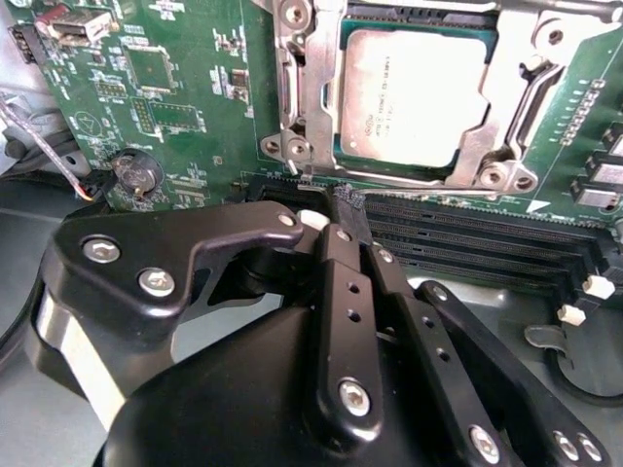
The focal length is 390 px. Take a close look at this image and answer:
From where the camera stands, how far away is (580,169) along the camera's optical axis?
0.13 metres

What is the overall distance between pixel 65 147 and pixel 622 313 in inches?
11.08

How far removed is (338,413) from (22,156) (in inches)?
9.44

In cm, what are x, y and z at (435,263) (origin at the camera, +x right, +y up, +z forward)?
(5.7, -1.5, 17.6)

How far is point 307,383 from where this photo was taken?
0.07m

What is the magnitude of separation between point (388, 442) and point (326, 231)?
0.216 ft

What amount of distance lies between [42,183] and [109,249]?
0.20 m

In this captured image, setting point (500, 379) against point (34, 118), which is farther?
point (34, 118)

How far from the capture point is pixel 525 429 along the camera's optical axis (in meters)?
0.08

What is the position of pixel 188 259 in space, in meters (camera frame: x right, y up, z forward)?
(-0.026, -0.006, 0.082)

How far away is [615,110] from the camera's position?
0.11 meters

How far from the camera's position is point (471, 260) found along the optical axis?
0.17 metres

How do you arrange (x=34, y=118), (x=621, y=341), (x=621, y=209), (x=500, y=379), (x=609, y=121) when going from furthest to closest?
(x=34, y=118)
(x=621, y=341)
(x=621, y=209)
(x=609, y=121)
(x=500, y=379)

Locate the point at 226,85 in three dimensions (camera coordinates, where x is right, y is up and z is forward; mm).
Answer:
(-30, 53, 138)

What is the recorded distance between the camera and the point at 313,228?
0.12 m

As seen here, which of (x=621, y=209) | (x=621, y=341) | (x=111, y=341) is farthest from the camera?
(x=621, y=341)

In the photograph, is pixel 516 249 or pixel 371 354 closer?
pixel 371 354

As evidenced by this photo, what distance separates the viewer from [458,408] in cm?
7.1

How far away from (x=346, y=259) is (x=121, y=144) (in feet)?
0.40

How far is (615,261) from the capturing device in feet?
0.44

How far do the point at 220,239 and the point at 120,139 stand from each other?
107 mm

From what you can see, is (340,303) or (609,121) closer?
(340,303)

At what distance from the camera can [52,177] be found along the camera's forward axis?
8.92 inches
